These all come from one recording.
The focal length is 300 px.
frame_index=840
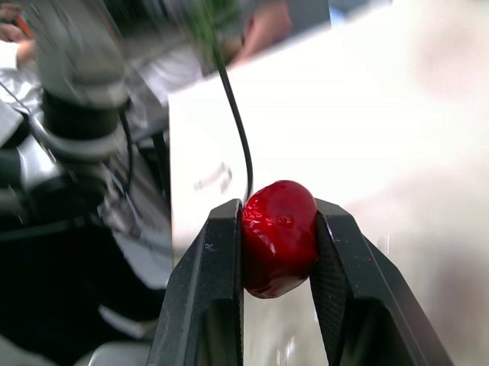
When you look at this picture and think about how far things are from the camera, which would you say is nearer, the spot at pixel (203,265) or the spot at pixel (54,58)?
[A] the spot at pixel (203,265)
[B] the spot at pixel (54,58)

A

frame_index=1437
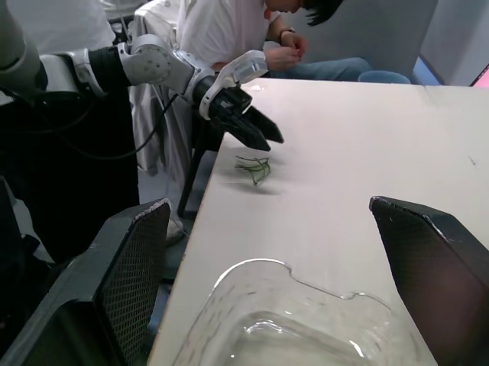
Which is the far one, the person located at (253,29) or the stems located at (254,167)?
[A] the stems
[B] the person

B

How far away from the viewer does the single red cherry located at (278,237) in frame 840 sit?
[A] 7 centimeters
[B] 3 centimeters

A

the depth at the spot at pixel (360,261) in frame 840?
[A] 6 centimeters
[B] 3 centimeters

A

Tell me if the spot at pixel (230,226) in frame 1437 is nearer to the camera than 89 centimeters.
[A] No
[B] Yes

B

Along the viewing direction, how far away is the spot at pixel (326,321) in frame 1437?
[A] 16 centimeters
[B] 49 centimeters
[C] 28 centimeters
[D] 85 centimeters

C

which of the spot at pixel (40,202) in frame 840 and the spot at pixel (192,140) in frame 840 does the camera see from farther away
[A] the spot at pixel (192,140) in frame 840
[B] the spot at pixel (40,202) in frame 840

A

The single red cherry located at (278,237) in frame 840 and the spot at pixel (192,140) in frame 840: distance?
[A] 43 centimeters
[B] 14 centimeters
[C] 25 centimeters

A

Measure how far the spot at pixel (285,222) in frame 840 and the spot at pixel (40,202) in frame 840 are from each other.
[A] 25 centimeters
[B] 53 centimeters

A

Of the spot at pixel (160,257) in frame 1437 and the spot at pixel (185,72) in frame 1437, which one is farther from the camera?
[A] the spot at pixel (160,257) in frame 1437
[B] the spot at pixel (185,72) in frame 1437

B

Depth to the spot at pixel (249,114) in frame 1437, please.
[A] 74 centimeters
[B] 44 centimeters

B

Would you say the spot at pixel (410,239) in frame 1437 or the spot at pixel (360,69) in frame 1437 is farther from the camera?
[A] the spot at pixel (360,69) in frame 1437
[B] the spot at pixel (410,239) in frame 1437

A

